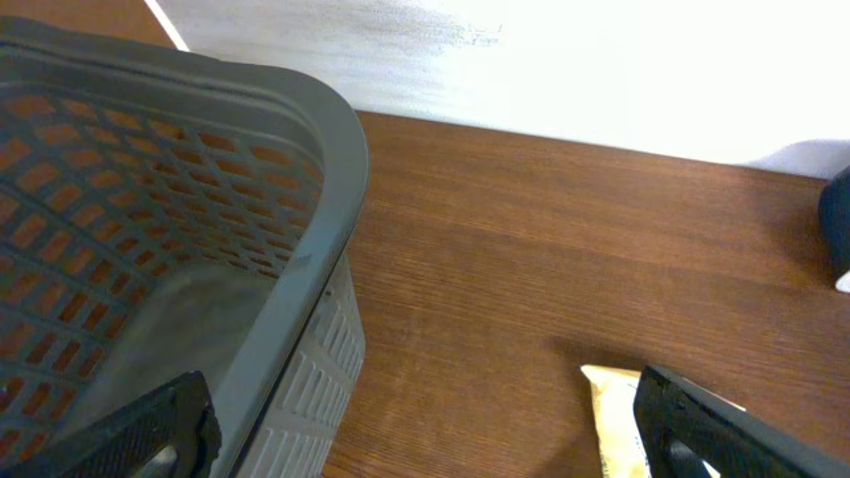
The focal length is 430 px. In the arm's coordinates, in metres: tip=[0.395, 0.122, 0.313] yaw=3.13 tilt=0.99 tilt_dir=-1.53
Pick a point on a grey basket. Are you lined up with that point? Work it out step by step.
Grey basket: pixel (183, 158)
Spot straight below the gripper: (451, 465)
Gap right in the picture ≈ -0.174 m
Gap up in the picture ≈ 0.174 m
Picture right, in the arm's axes = (cos(yaw), sin(yaw)) = (cos(3.13), sin(3.13)) = (-1.000, 0.012)
Picture up, in the arm's axes = (-sin(yaw), cos(yaw)) = (-0.012, -1.000)
Move = gap right · picture right + gap up · picture up = -0.174 · (-1.000, 0.012) + 0.174 · (-0.012, -1.000) = (0.172, -0.176) m
Goal = tip + move = (0.395, 0.122) + (0.172, -0.176) = (0.567, -0.054) m
Distance to move = √(0.172² + (-0.176)²) = 0.246 m
Lined up (within 0.02 m)? 0.246 ≥ 0.02, so no
